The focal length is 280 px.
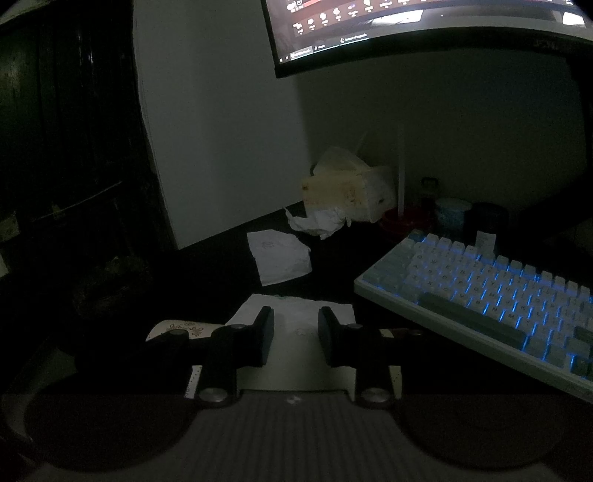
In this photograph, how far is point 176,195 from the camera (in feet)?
3.292

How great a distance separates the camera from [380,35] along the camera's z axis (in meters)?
0.183

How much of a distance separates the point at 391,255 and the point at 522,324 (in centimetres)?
17.4

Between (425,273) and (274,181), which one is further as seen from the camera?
(274,181)

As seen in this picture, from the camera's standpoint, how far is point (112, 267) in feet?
1.160

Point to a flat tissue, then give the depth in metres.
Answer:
(280, 259), 0.350 metres

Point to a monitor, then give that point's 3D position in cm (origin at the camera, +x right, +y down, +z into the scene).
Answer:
(407, 29), at (9.3, -19.1, 16.2)

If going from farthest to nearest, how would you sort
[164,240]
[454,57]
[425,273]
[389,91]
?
[164,240] > [389,91] > [454,57] > [425,273]

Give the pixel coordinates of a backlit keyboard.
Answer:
(481, 292)

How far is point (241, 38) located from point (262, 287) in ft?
2.501

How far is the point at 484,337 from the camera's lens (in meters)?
0.190

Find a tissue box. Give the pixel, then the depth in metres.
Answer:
(344, 193), 0.425 metres

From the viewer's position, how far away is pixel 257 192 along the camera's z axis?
0.884 meters

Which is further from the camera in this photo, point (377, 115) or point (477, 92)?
point (377, 115)

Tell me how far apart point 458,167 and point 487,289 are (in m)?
0.276

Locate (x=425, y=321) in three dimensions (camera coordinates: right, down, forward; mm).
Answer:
(118, 62, 232)

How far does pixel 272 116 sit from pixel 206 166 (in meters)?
0.418

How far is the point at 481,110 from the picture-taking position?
0.328 metres

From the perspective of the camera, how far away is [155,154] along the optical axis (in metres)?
0.914

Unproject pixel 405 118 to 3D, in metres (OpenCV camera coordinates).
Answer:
(0.201, -0.257, 0.447)

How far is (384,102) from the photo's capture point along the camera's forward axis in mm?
465
